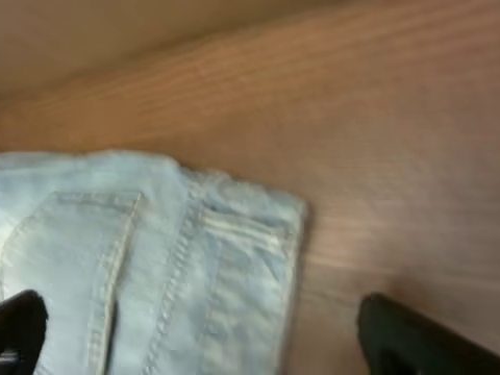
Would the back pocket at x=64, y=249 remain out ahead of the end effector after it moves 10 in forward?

nope

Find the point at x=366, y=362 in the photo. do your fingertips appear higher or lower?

higher

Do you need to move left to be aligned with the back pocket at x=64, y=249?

yep

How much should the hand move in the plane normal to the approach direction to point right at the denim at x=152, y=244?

1.3 in to the left and 2.1 in down

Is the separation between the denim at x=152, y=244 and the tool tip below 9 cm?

nope

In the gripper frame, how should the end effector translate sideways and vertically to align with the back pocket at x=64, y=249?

4.1 in to the left and 3.1 in down

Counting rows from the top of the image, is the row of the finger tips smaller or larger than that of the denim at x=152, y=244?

larger

